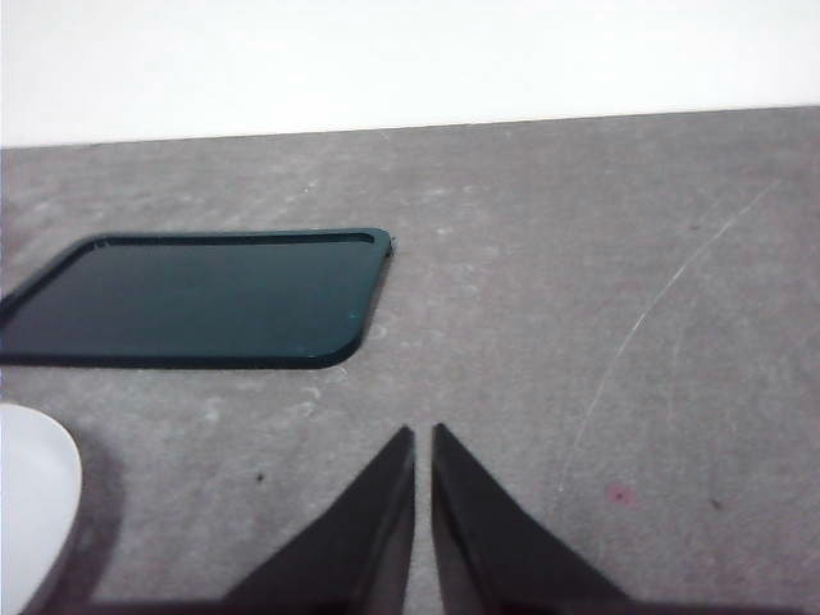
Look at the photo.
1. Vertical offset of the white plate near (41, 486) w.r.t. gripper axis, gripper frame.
down 10.4 cm
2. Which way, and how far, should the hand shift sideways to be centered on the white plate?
left 17.7 cm
